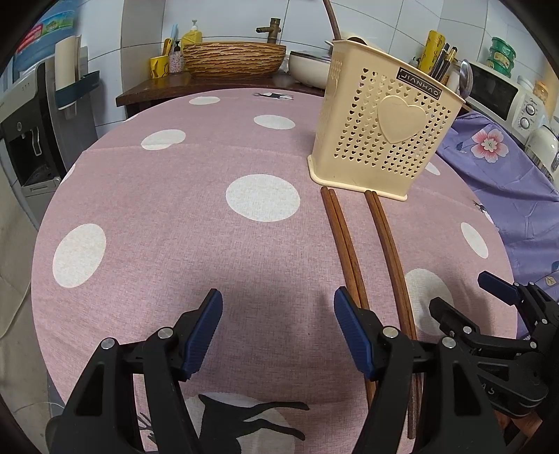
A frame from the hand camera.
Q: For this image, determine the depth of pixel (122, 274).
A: 127 mm
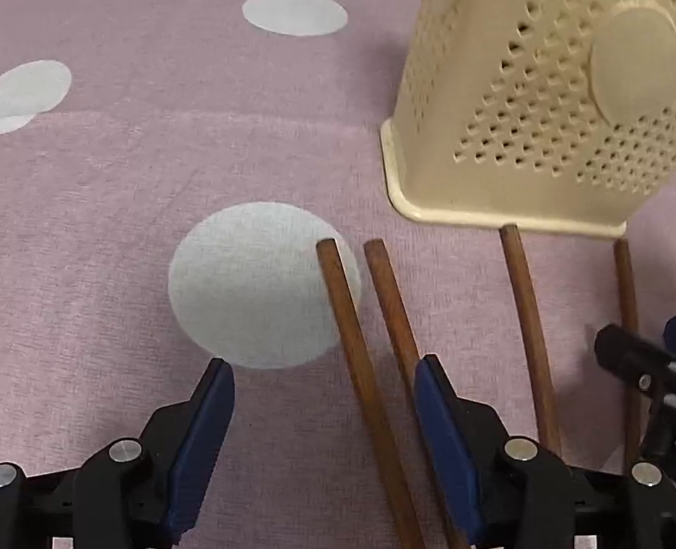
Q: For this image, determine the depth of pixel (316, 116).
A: 207 mm
